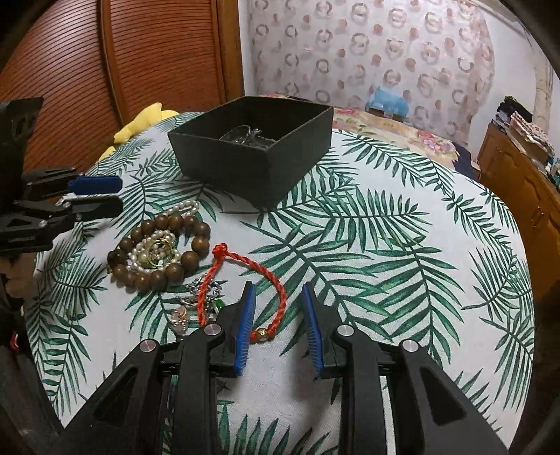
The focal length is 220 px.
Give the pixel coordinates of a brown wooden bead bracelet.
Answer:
(196,242)

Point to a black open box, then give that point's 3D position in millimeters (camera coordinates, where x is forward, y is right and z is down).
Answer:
(259, 165), at (146, -13, -50)

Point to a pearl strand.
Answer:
(144, 254)

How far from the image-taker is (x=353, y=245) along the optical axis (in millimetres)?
150

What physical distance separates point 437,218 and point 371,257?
92 mm

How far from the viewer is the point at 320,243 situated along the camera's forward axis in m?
0.15

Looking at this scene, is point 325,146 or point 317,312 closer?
point 317,312

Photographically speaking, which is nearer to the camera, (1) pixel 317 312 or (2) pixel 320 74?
(1) pixel 317 312

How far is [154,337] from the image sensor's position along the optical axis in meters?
0.11

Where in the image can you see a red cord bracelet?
(277,298)

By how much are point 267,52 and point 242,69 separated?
1.164ft

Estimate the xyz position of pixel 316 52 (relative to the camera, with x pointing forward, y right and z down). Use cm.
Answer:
(139.7, 34.4, -165.9)

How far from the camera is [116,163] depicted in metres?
0.28

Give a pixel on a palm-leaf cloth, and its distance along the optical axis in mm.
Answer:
[385, 245], 148 mm

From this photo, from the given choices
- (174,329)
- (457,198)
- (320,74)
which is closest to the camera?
(174,329)

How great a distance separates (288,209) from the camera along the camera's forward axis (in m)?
0.18

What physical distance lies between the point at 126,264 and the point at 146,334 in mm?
64

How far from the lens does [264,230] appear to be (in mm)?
164

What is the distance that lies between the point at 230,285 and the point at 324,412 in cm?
9.7

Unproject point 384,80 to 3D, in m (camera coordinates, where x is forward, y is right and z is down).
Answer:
(1.337, 0.914, -1.345)

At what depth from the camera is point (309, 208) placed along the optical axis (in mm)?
177

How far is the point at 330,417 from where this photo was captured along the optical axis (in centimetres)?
8.0
